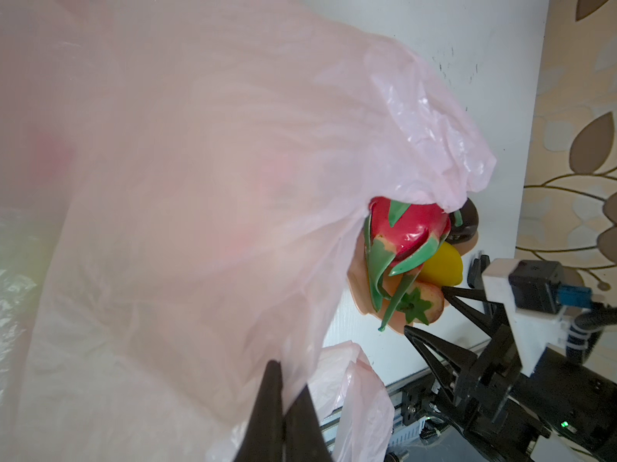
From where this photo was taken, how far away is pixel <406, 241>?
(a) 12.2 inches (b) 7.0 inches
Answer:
a
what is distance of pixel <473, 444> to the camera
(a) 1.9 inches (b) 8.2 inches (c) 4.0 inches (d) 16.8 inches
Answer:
d
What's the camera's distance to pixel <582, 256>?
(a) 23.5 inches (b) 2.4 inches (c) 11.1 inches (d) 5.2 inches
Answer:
a
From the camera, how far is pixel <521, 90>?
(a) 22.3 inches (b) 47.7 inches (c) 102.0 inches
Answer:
a
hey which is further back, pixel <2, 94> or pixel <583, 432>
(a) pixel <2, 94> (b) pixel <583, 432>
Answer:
b
